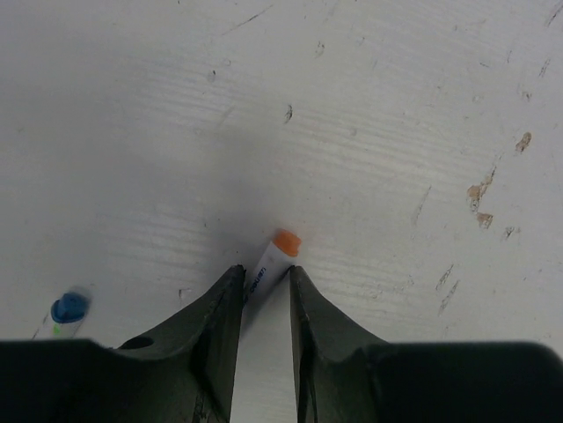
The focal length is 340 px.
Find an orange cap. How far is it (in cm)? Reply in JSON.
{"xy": [287, 241], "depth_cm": 14.8}
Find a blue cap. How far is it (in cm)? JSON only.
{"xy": [69, 308], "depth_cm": 14.0}
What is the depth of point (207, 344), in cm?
7.4
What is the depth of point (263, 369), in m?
0.162
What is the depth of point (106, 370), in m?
0.038
